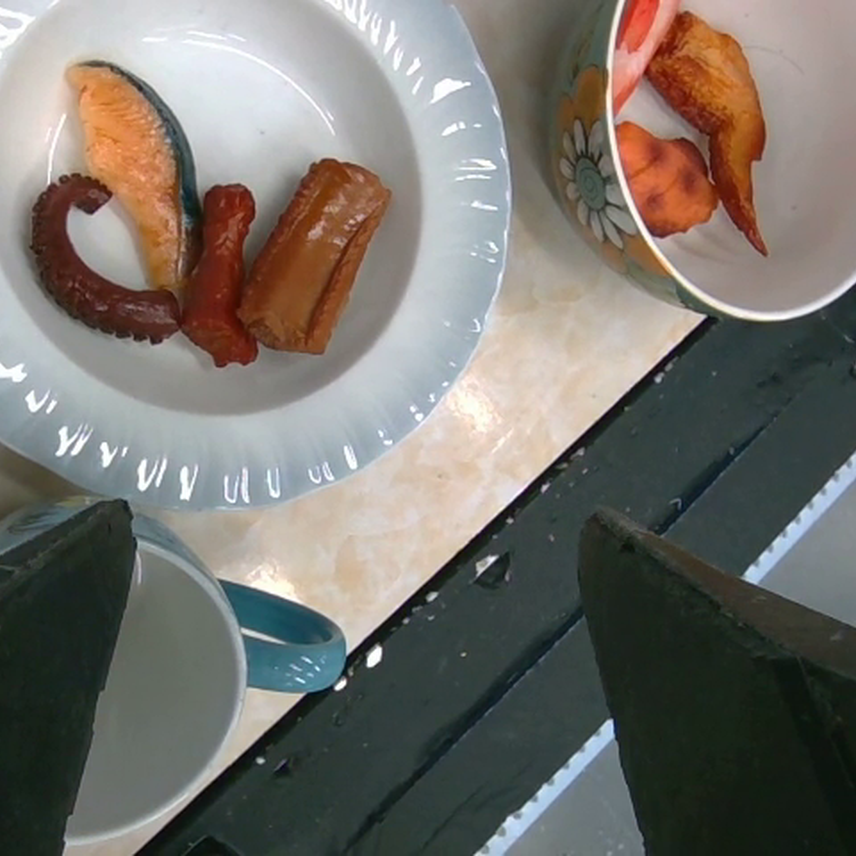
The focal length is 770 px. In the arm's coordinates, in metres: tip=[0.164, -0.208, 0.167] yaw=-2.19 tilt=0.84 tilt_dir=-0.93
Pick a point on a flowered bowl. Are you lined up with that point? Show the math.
Flowered bowl: pixel (831, 49)
Where the gripper would land if lowered vertically: (234, 457)
Gap right in the picture ≈ 0.247 m
Gap up in the picture ≈ 0.161 m
Picture right, in the arm's axes = (cos(yaw), sin(yaw)) = (cos(-2.19), sin(-2.19)) = (-0.580, -0.814)
Picture up, in the arm's axes = (-sin(yaw), cos(yaw)) = (0.814, -0.580)
Move = gap right · picture right + gap up · picture up = 0.247 · (-0.580, -0.814) + 0.161 · (0.814, -0.580) = (-0.012, -0.294) m
New position = tip + move = (0.164, -0.208) + (-0.012, -0.294) = (0.152, -0.502) m
Length of the move = √((-0.012)² + (-0.294)²) = 0.294 m
Lined up (within 0.02 m)? 0.294 ≥ 0.02, so no
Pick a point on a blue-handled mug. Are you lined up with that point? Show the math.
Blue-handled mug: pixel (191, 655)
Where the gripper would land if lowered vertically: (234, 457)
Gap right in the picture ≈ -0.023 m
Gap up in the picture ≈ -0.046 m
Picture right, in the arm's axes = (cos(yaw), sin(yaw)) = (cos(-2.19), sin(-2.19)) = (-0.580, -0.814)
Picture up, in the arm's axes = (-sin(yaw), cos(yaw)) = (0.814, -0.580)
Move = gap right · picture right + gap up · picture up = -0.023 · (-0.580, -0.814) + (-0.046) · (0.814, -0.580) = (-0.024, 0.045) m
New position = tip + move = (0.164, -0.208) + (-0.024, 0.045) = (0.140, -0.163) m
Length of the move = √((-0.024)² + 0.045²) = 0.051 m
Lined up (within 0.02 m)? 0.051 ≥ 0.02, so no
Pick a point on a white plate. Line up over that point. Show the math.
White plate: pixel (295, 81)
Where the gripper would land if lowered vertically: (234, 457)
Gap right in the picture ≈ 0.027 m
Gap up in the picture ≈ 0.134 m
Picture right, in the arm's axes = (cos(yaw), sin(yaw)) = (cos(-2.19), sin(-2.19)) = (-0.580, -0.814)
Picture up, in the arm's axes = (-sin(yaw), cos(yaw)) = (0.814, -0.580)
Move = gap right · picture right + gap up · picture up = 0.027 · (-0.580, -0.814) + 0.134 · (0.814, -0.580) = (0.093, -0.100) m
New position = tip + move = (0.164, -0.208) + (0.093, -0.100) = (0.257, -0.308) m
Length of the move = √(0.093² + (-0.100)²) = 0.137 m
Lined up already (within 0.02 m)? 0.137 ≥ 0.02, so no
